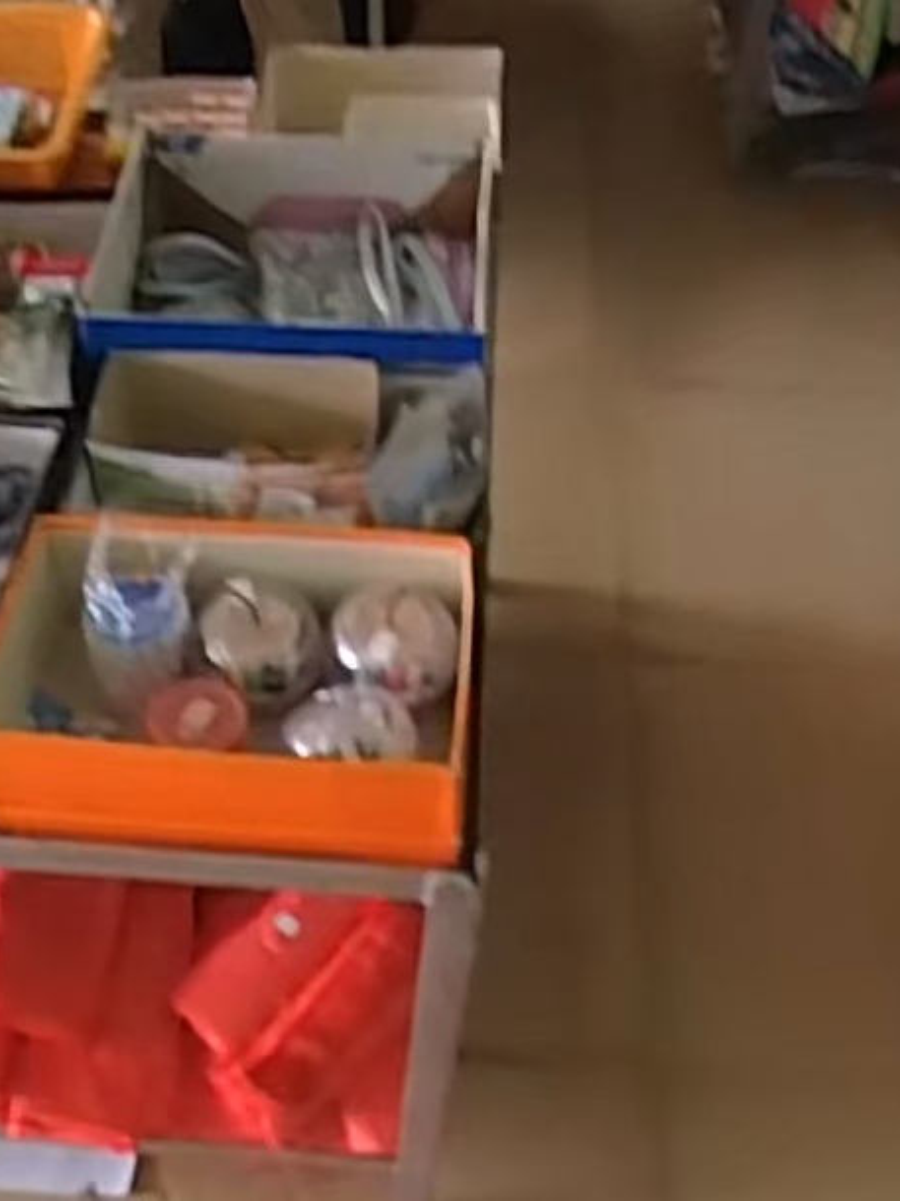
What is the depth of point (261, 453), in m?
1.075
